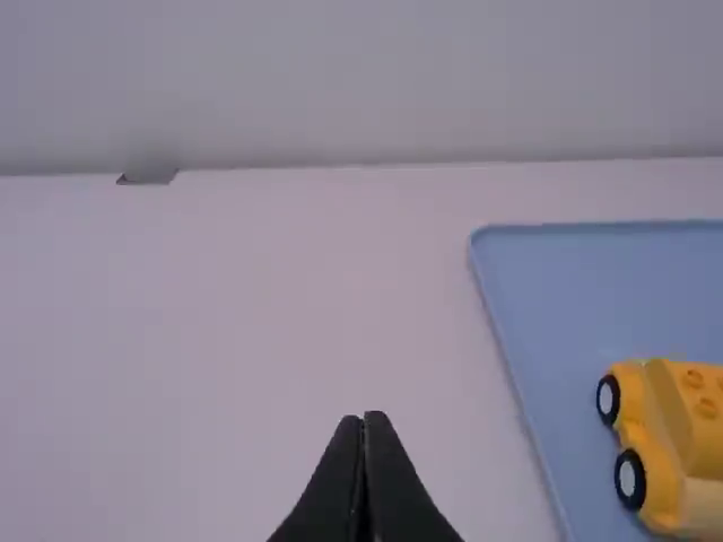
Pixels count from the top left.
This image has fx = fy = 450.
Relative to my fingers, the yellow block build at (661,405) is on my right.
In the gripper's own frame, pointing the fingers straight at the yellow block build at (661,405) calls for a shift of 5.8 inches to the right and 3.2 inches down.
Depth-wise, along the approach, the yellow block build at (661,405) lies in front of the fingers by 3.9 inches.
